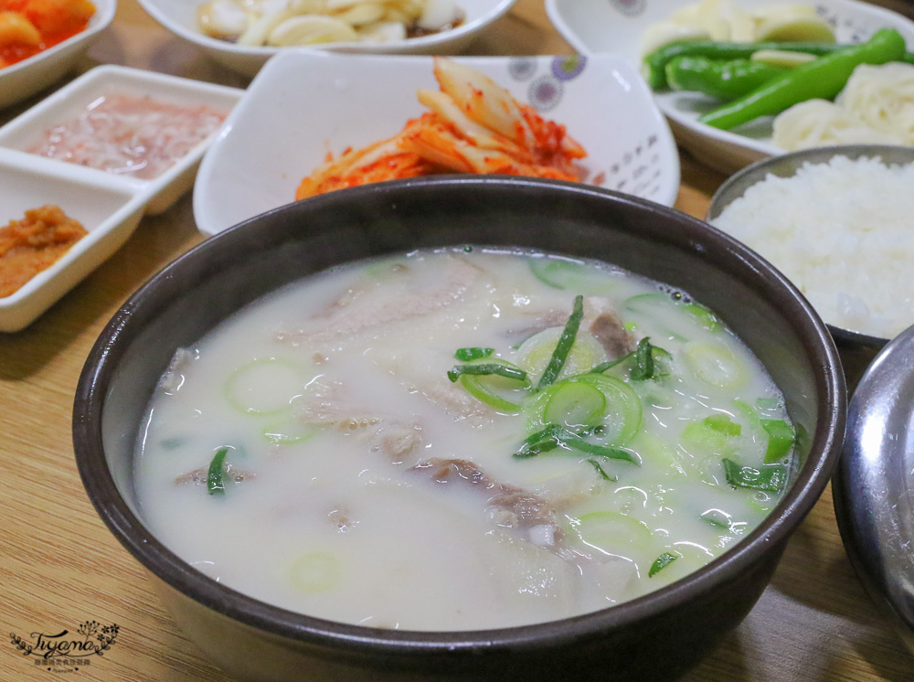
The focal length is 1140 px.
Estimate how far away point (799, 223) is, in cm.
37.7
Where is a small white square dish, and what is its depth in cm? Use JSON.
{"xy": [384, 106], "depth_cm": 45.4}
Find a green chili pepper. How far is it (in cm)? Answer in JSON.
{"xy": [808, 81], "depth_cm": 46.7}
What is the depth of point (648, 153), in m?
0.410
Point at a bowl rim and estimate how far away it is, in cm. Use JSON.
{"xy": [495, 636], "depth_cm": 20.7}
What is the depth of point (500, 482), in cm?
27.0
